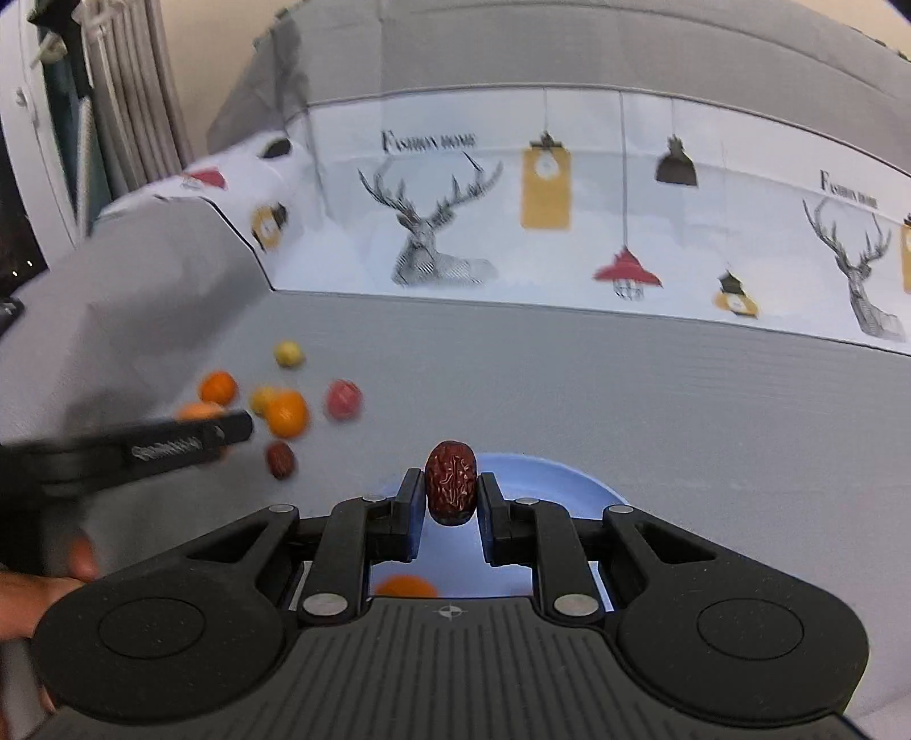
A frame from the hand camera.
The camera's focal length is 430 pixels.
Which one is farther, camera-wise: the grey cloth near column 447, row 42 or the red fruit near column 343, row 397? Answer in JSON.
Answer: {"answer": "grey cloth"}
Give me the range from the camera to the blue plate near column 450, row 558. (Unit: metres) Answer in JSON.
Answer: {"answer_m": 0.242}
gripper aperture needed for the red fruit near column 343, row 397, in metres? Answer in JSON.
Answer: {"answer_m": 0.030}
